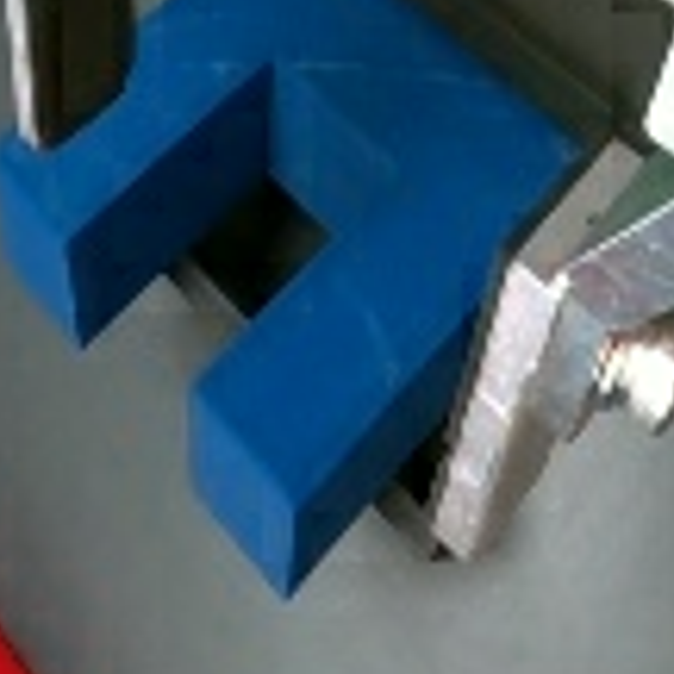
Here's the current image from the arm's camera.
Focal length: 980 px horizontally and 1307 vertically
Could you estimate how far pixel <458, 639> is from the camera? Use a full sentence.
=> The image puts pixel <458, 639> at a depth of 26.7 centimetres.
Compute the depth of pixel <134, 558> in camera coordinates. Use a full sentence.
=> Seen from the camera, pixel <134, 558> lies at a depth of 30.5 centimetres.
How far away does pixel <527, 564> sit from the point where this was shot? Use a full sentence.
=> Measured from the camera, pixel <527, 564> is 26.3 centimetres away.
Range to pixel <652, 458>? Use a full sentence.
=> Looking through the camera, pixel <652, 458> is about 25.6 centimetres away.
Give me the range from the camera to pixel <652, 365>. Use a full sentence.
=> Seen from the camera, pixel <652, 365> lies at a depth of 11.2 centimetres.
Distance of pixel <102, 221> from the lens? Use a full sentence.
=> In camera coordinates, pixel <102, 221> has a depth of 21.8 centimetres.
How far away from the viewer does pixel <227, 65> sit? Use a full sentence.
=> Pixel <227, 65> appears at a camera distance of 24.1 centimetres.
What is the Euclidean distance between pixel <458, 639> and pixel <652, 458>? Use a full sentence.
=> Measured in 3D, the distance from pixel <458, 639> to pixel <652, 458> is 6.0 centimetres.
